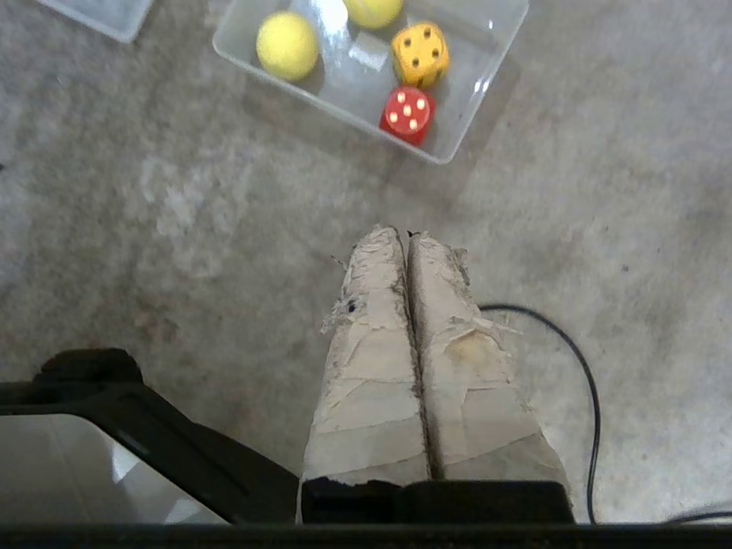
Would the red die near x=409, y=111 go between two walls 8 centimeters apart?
Yep

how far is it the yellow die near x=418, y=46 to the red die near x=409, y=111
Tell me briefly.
Between the yellow die near x=418, y=46 and the red die near x=409, y=111, the distance is 7 centimeters.

